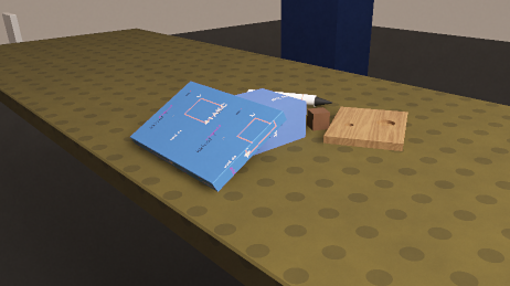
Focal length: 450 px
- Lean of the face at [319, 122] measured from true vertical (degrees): 0
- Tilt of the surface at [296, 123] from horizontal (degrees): 90
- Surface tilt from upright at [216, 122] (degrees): 61
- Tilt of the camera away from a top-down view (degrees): 68
